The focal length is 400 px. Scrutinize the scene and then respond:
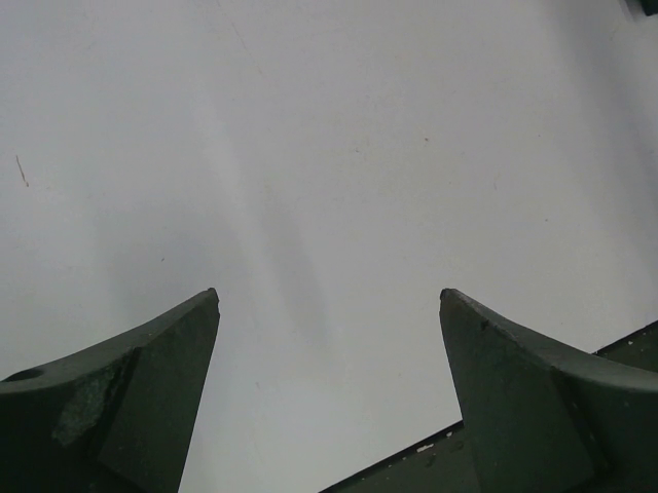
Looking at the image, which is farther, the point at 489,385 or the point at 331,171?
the point at 331,171

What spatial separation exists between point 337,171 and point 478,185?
5.44 inches

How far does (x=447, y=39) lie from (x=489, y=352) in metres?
0.387

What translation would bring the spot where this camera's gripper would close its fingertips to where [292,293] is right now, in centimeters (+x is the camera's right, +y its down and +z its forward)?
(-3.1, 1.8, 18.2)

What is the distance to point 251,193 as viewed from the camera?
335mm

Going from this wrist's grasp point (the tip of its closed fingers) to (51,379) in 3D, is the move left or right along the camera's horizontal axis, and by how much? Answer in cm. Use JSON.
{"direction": "left", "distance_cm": 4.8}

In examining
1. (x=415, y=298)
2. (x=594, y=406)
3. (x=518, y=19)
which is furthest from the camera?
(x=518, y=19)

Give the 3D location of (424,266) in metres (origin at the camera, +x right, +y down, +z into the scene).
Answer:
(0.082, 0.015, 0.359)

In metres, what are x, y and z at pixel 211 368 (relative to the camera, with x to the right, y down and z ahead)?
(-0.094, 0.092, 0.310)

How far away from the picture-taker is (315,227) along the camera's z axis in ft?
1.125

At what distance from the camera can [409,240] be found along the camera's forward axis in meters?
0.360

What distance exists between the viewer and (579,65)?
1.414 feet

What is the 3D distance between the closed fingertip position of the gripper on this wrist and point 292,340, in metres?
0.187

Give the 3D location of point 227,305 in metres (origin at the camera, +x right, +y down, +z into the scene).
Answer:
(-0.083, 0.044, 0.319)

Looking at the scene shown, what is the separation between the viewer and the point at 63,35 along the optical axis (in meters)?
0.321

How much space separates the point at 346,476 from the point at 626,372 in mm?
296

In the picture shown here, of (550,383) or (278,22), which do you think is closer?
(550,383)

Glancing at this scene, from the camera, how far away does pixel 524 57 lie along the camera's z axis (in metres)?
0.417

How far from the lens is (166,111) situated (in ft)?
1.083

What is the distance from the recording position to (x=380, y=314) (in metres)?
0.344

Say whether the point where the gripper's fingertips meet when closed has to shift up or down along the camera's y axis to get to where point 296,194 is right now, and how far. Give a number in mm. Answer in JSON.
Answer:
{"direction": "up", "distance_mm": 65}

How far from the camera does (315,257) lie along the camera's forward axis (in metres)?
0.339

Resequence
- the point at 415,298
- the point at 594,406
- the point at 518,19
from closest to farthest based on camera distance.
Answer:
the point at 594,406, the point at 415,298, the point at 518,19

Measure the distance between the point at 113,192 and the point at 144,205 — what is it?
25mm

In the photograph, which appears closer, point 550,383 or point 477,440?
point 550,383

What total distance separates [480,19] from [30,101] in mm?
420
